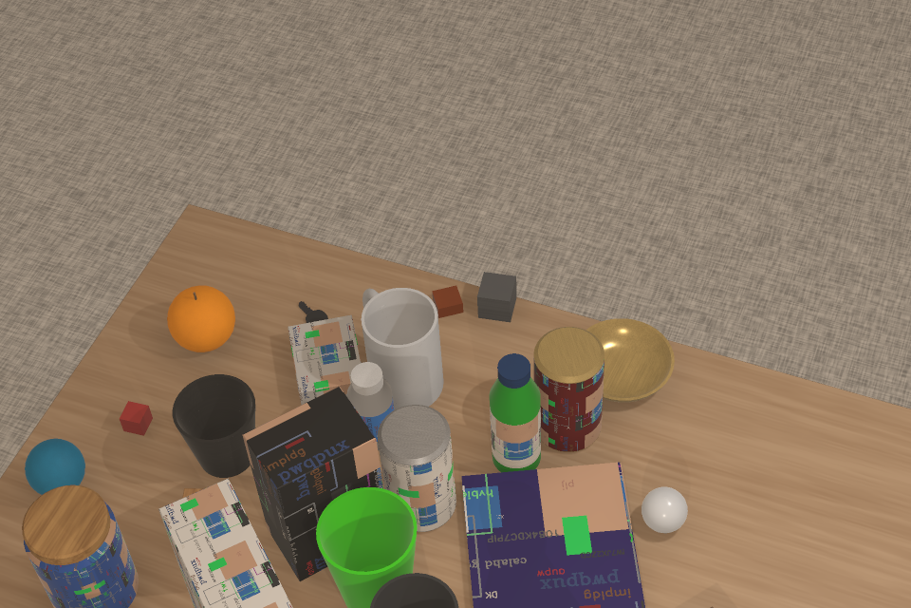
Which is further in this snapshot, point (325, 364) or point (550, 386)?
point (325, 364)

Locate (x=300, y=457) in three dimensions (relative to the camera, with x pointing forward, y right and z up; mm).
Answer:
(1352, -134, -132)

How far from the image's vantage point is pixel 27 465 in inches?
58.96

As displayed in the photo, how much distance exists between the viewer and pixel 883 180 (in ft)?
8.865

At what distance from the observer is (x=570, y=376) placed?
144.0cm

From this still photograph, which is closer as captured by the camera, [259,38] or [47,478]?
[47,478]

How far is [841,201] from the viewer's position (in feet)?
8.775

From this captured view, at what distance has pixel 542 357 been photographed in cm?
145.5

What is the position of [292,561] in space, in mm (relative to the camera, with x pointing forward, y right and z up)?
(1439, -149, -237)

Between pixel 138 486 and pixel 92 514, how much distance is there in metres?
0.165

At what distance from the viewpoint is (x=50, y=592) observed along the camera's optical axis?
139.5cm

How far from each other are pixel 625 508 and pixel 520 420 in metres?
0.135

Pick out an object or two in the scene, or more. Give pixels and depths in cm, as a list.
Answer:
- bowl (633, 359): 159.6 cm
- mug (402, 326): 157.8 cm

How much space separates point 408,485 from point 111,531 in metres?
0.265

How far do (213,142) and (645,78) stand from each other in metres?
0.799

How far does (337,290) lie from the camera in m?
1.678

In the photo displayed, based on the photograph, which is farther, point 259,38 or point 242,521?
point 259,38

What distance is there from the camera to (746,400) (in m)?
1.563
